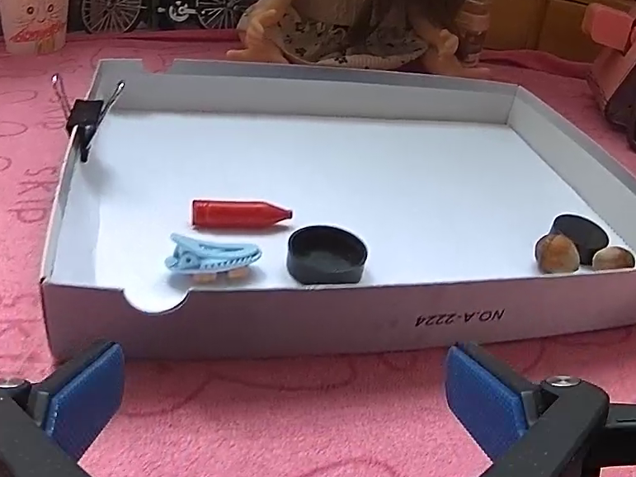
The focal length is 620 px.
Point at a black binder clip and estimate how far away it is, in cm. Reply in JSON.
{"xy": [84, 114], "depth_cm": 29.6}
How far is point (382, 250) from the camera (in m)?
0.287
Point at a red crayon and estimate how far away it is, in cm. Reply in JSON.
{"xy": [208, 211], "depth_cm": 27.9}
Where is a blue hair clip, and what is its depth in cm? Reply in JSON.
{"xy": [203, 259], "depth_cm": 24.6}
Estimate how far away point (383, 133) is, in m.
0.403
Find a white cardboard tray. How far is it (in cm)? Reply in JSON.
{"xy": [450, 177], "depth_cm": 36.1}
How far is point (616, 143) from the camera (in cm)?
46.8
